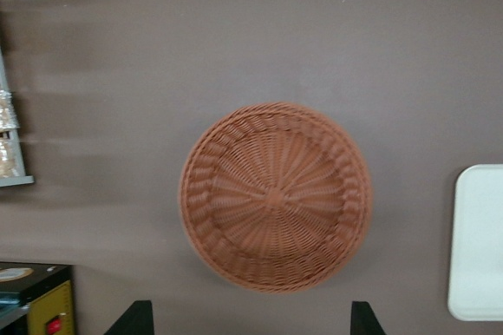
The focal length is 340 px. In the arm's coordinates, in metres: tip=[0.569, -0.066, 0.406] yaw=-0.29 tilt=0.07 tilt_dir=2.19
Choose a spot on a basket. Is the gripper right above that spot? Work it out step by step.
Basket: at (275, 199)
Going straight down, the gripper lands at: (285, 201)
Error right in the picture ≈ -0.016 m
Error up in the picture ≈ 0.004 m
Picture right, in the arm's axes = (cos(yaw), sin(yaw)) = (cos(-0.29), sin(-0.29)) = (0.958, -0.286)
Picture up, in the arm's axes = (-sin(yaw), cos(yaw)) = (0.286, 0.958)
Move = error right × picture right + error up × picture up = -0.016 × (0.958, -0.286) + 0.004 × (0.286, 0.958) = (-0.014, 0.008) m
Goal = tip + move = (0.569, -0.066) + (-0.014, 0.008) = (0.555, -0.058) m
Length of the move = √((-0.014)² + 0.008²) = 0.016 m
Lined up (within 0.02 m)? 0.016 < 0.02, so yes
